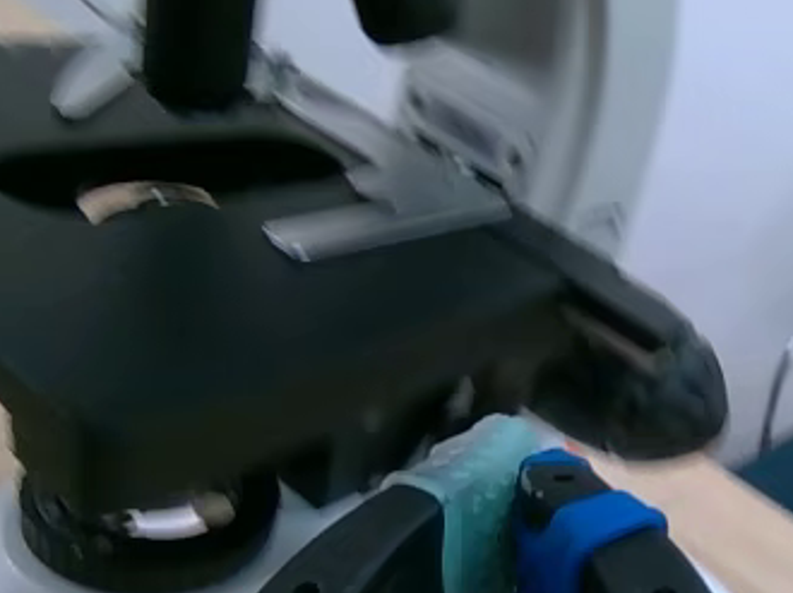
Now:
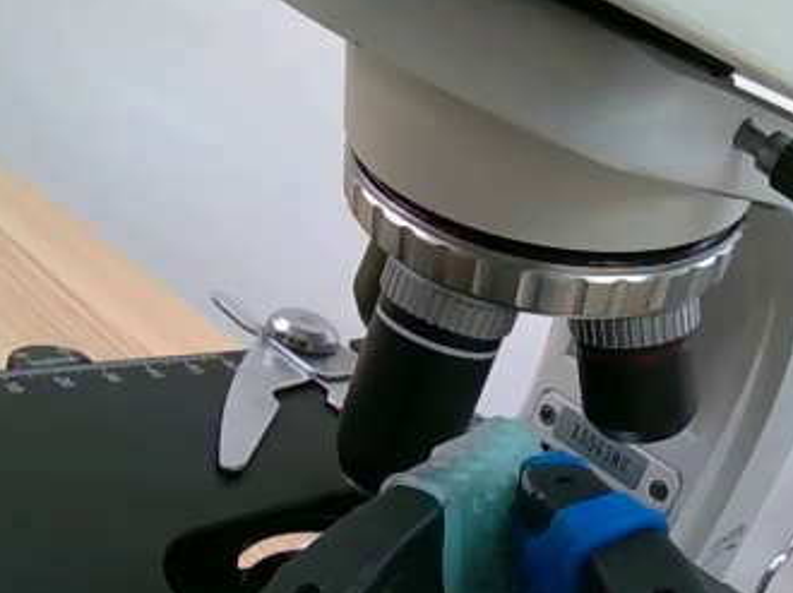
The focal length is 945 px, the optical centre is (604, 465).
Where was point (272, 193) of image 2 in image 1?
out of view
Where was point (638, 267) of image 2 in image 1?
out of view
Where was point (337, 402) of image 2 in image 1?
hidden
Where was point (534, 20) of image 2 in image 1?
out of view
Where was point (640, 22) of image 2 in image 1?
out of view
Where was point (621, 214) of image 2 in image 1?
out of view
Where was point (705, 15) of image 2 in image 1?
out of view
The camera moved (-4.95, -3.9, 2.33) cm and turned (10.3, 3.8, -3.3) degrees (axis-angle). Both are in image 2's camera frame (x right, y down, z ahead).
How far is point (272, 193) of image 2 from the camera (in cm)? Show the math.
Match in image 1: out of view, so can't triangulate
Depth by eye ≈ 108.9 cm
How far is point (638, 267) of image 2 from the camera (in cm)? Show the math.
Match in image 1: out of view, so can't triangulate
Depth by eye ≈ 14.2 cm
